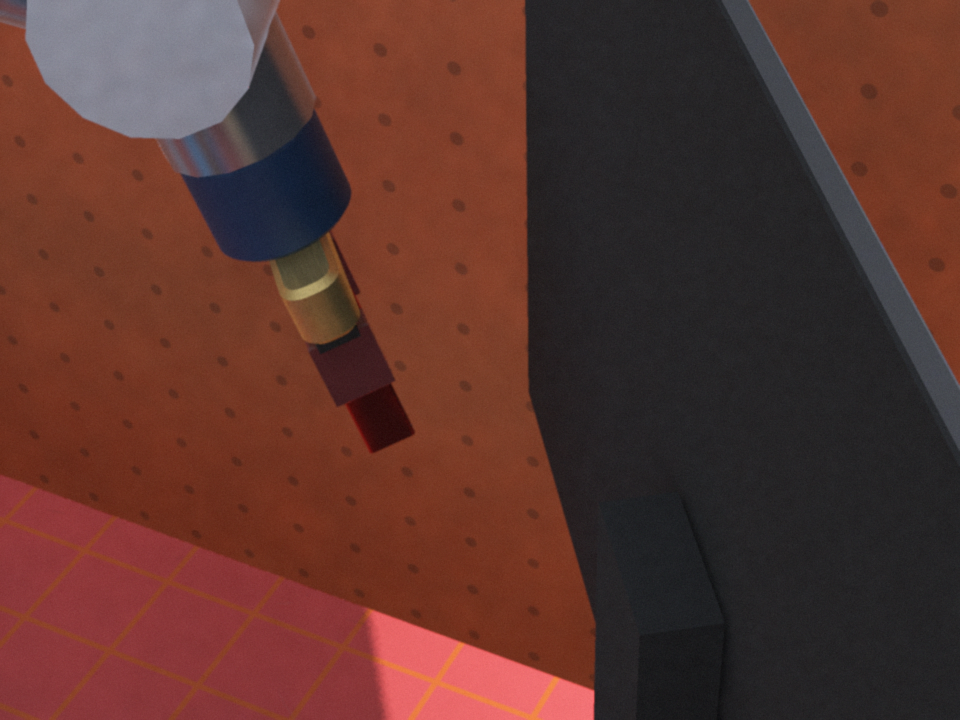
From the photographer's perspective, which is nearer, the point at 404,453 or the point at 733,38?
the point at 733,38

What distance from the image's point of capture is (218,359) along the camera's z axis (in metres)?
1.187

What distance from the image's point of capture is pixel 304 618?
94.2cm

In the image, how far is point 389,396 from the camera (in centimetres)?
84.2

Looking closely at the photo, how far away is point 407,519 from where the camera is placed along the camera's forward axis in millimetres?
1196

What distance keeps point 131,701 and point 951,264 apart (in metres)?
0.429

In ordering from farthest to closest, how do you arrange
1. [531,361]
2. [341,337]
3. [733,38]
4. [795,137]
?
1. [531,361]
2. [341,337]
3. [733,38]
4. [795,137]

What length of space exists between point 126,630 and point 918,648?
0.605 metres

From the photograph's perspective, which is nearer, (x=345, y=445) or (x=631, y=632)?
(x=631, y=632)

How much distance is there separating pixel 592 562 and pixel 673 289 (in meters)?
0.237

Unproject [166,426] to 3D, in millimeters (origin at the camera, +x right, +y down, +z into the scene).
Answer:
(-200, 42, 1251)

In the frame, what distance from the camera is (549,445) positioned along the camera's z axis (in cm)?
87.2

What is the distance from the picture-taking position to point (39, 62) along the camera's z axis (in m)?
0.727

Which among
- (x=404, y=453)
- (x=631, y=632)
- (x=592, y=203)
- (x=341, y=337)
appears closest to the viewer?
(x=631, y=632)

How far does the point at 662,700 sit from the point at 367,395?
0.959ft

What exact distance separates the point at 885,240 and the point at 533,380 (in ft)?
0.580

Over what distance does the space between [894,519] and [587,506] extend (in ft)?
1.281

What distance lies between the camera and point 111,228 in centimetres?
115.9

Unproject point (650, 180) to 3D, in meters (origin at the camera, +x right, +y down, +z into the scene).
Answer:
(0.052, -0.054, 0.592)

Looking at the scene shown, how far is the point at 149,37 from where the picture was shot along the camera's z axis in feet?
2.347

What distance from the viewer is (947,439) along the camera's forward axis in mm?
365

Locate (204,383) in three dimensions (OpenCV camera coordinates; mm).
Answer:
(-170, 14, 1207)

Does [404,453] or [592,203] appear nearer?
[592,203]
